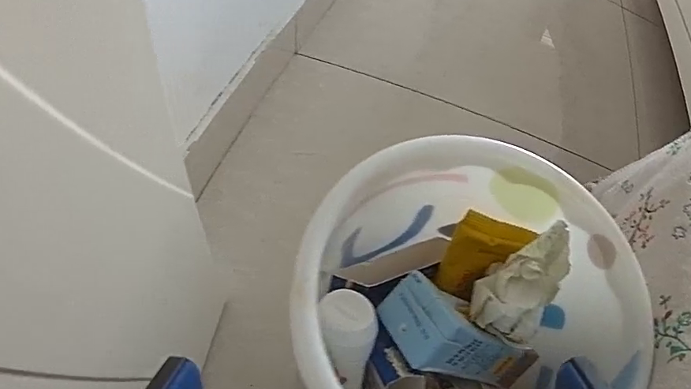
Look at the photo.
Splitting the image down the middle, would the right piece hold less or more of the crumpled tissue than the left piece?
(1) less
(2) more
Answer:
2
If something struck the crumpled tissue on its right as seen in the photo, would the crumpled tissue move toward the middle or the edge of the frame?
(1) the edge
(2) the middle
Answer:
2
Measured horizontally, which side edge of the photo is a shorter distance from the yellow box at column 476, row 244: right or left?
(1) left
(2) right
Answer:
2
